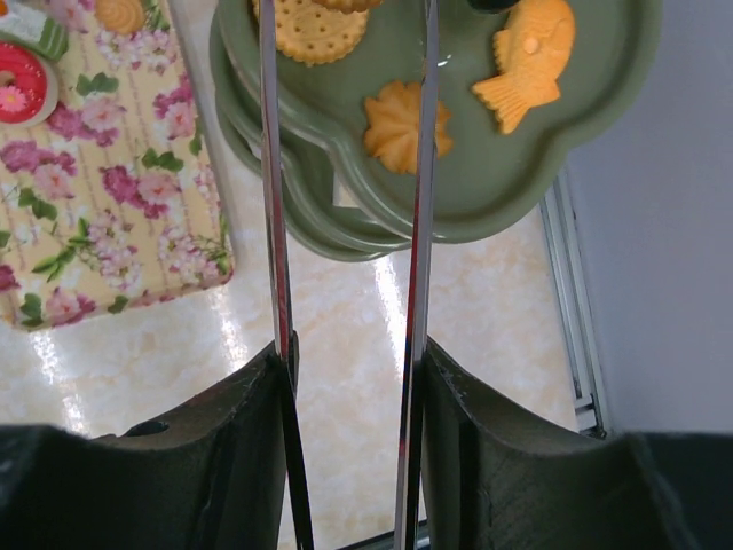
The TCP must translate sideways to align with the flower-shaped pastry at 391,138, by 1.5 cm right.
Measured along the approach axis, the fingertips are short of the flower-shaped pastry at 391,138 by 9.8 cm.
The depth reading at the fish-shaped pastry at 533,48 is 20.2 cm.
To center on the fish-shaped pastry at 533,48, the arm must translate right.
